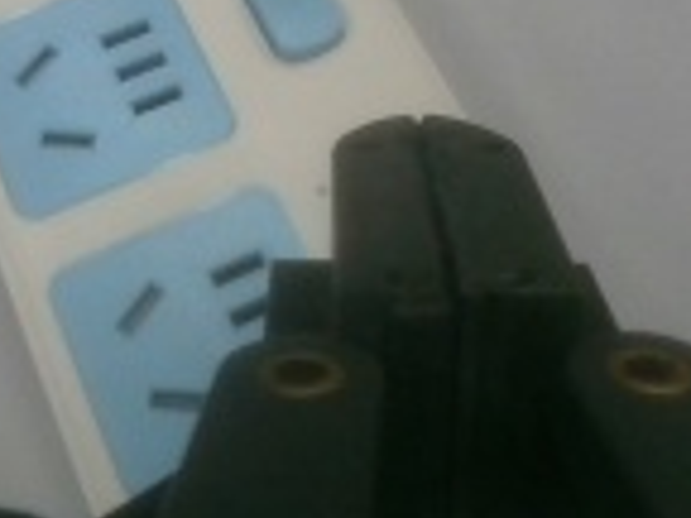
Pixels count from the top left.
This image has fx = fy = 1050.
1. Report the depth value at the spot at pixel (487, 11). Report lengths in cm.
19.7
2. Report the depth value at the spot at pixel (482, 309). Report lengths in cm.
8.1
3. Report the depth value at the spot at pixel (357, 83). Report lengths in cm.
15.7
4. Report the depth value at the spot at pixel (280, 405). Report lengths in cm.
7.0
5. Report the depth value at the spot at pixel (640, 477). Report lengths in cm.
6.4
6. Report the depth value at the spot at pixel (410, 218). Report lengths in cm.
9.3
